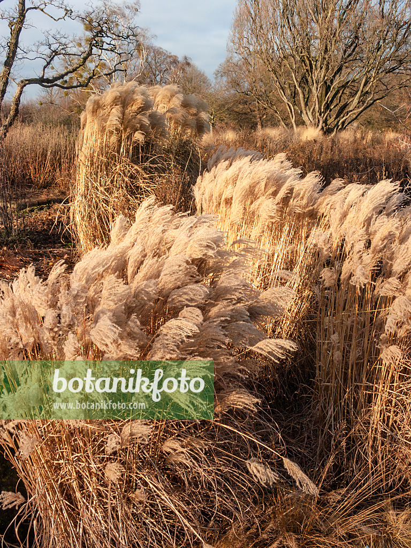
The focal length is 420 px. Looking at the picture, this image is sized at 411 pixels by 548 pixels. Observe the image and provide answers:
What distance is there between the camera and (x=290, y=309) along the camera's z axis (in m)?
3.09

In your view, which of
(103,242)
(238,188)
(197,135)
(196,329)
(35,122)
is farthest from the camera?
(35,122)

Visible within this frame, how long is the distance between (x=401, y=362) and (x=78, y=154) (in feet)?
12.2

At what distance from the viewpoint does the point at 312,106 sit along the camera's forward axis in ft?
58.3

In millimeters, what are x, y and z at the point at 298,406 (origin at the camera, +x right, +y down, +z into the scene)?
(667, 952, 3000)

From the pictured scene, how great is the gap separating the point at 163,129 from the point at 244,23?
15579 mm

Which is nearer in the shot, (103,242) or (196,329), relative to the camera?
(196,329)

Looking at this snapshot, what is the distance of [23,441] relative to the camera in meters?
1.54

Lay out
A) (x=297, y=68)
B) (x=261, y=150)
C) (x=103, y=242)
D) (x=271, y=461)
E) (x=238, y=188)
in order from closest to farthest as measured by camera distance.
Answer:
1. (x=271, y=461)
2. (x=238, y=188)
3. (x=103, y=242)
4. (x=261, y=150)
5. (x=297, y=68)

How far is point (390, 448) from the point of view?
260 centimetres

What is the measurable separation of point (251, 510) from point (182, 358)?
916 millimetres

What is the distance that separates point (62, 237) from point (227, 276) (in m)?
3.13

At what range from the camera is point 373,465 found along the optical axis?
2598mm

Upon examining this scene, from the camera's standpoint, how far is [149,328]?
6.64 feet

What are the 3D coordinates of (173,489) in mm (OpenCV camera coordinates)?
(-146, 974, 1888)

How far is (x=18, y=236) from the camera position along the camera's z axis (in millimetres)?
4328

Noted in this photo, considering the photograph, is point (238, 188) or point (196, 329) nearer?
point (196, 329)

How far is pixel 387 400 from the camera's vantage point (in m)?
2.65

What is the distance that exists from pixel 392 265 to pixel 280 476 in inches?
56.9

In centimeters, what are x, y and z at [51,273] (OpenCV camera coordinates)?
(-62, 0, 169)

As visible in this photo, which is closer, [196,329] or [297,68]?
[196,329]

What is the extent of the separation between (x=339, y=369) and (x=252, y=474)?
3.04 ft

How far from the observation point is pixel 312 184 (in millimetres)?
3320
